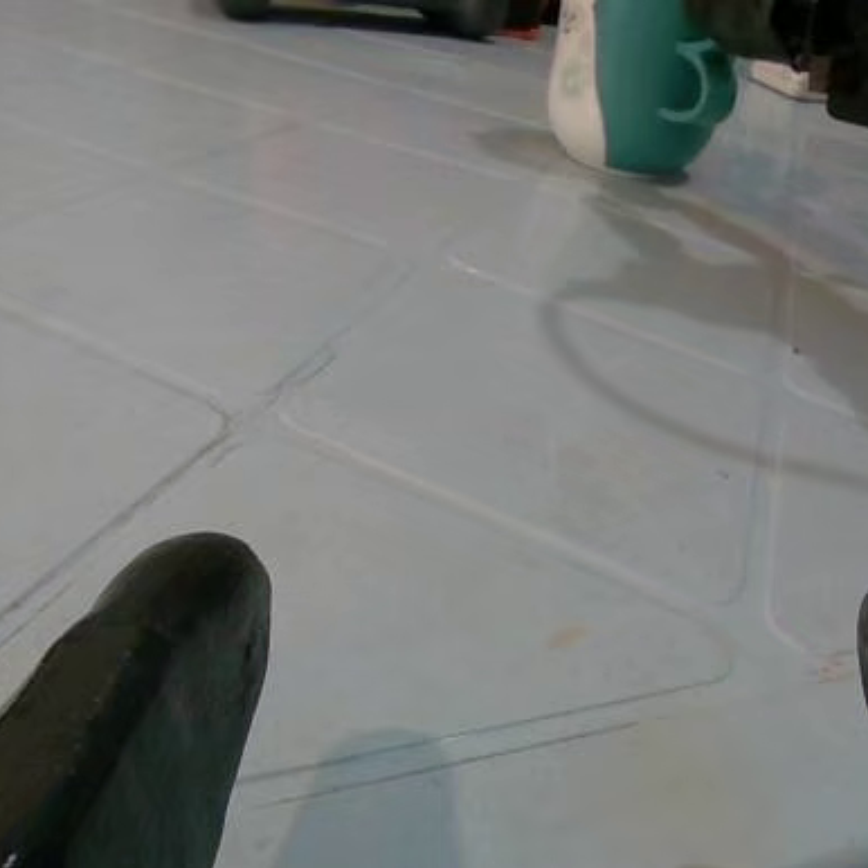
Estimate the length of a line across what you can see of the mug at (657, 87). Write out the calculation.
Actual size ≈ 8.0 cm
Endpoints: (549, 87), (734, 87)
Size in the image = 734 − 549 = 185 px
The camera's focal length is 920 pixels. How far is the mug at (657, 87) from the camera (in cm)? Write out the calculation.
Depth = focal length × actual size / size in the image = 920 × 8.0 / 185 = 39.8 cm
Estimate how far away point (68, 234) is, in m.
0.264
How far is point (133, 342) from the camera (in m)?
0.219
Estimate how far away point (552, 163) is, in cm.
41.6
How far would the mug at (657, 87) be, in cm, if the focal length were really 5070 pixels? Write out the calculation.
Depth = focal length × actual size / size in the image = 5070 × 8.0 / 185 = 219.2 cm
